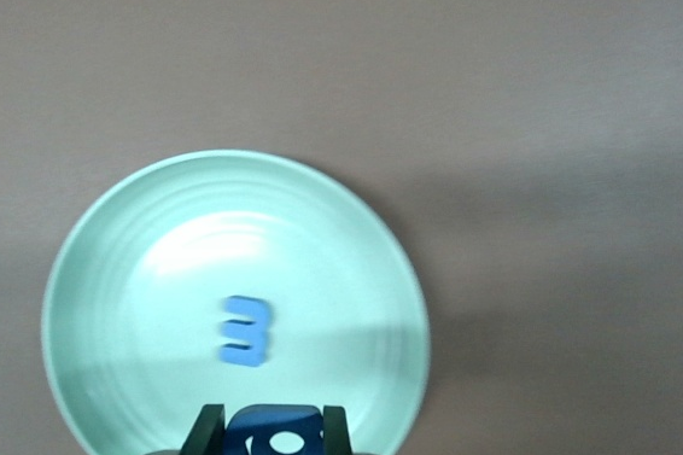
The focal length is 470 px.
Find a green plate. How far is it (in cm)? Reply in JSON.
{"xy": [199, 228], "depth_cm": 25.3}
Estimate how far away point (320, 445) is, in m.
0.152
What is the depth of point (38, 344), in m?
0.276
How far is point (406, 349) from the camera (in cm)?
23.8
